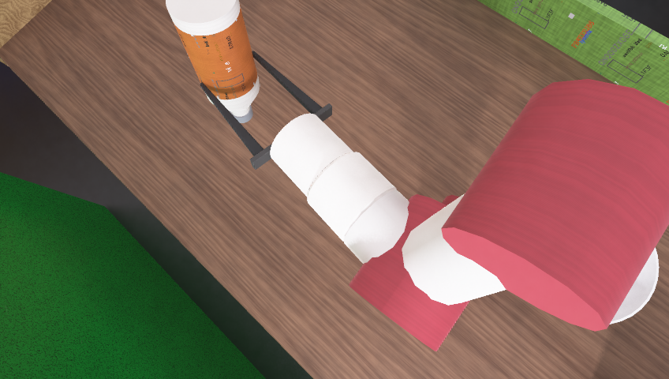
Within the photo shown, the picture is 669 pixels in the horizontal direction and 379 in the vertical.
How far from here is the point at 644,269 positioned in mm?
605

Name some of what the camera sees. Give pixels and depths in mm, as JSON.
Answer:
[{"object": "bottle", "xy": [218, 50], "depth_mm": 416}]

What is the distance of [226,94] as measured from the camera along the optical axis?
18.75 inches

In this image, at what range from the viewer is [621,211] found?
0.628ft

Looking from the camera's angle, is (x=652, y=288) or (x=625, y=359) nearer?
(x=652, y=288)

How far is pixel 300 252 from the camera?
729 millimetres

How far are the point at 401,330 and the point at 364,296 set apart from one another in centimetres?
37.2

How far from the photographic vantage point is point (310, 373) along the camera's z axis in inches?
26.57

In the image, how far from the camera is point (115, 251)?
1.298 metres

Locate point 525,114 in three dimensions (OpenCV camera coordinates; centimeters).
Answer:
(11.4, -4.5, 24.4)

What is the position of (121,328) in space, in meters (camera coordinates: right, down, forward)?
(-0.495, 0.324, 0.950)

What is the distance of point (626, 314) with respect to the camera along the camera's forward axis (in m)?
0.579

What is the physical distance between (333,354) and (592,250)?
22.12 inches

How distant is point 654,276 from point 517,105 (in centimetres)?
34.6

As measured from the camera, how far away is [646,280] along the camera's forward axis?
59.5 cm

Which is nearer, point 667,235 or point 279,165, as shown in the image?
point 279,165

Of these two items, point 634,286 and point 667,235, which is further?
point 667,235

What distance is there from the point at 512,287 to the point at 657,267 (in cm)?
48.2
